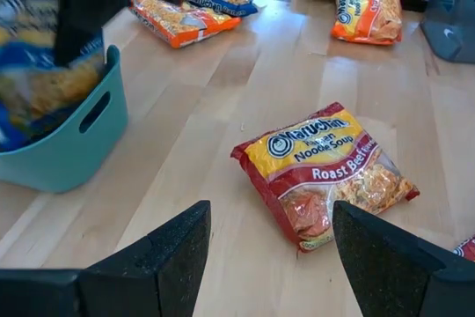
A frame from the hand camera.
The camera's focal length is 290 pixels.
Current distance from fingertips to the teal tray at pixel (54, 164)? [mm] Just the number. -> 207
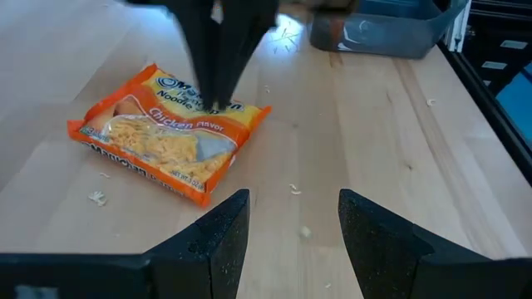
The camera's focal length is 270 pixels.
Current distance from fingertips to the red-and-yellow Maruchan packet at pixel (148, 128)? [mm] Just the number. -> 171
